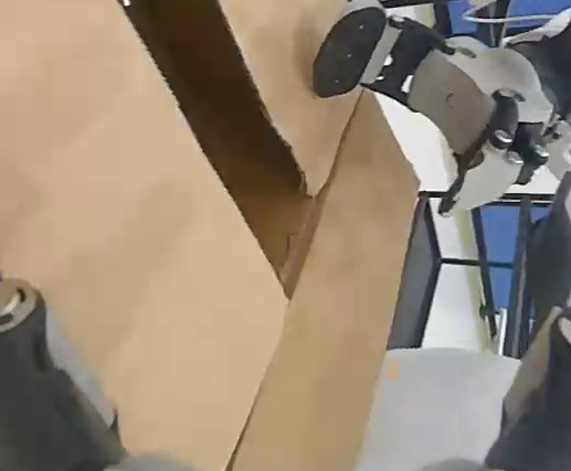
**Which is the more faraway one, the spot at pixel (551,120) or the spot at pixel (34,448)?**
the spot at pixel (551,120)

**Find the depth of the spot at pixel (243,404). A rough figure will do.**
~24cm

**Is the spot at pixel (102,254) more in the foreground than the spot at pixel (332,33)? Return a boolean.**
true

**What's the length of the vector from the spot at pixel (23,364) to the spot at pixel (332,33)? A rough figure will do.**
~24cm

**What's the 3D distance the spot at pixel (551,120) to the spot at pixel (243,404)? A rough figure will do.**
~22cm

